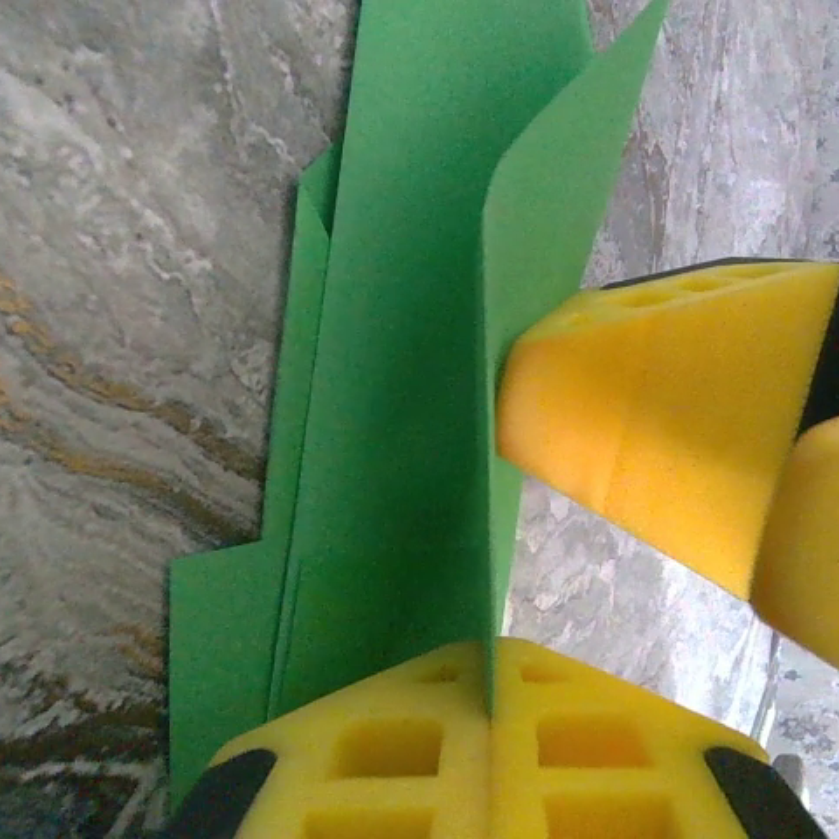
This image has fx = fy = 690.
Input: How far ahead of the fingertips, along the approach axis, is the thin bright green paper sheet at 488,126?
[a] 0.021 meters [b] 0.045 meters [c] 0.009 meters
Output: b
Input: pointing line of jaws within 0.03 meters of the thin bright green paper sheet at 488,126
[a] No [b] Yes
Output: a
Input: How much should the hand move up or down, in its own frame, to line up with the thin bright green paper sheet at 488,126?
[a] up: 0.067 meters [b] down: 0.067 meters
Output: a
